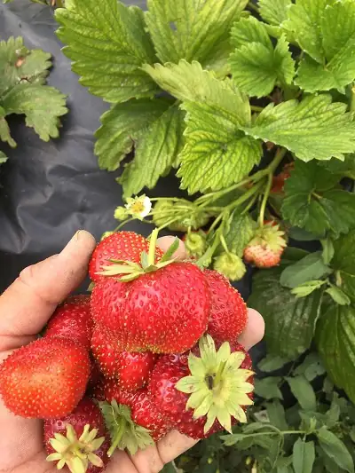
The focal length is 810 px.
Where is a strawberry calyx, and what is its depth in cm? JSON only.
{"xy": [216, 384], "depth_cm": 33.6}
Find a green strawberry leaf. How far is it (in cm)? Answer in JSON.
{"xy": [209, 127], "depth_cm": 41.6}
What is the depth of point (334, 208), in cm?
46.6
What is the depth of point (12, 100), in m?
0.510
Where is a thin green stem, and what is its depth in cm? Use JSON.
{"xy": [265, 200], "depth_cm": 46.4}
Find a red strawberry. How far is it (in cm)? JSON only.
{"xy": [154, 309], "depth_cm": 33.5}
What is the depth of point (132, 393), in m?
0.375
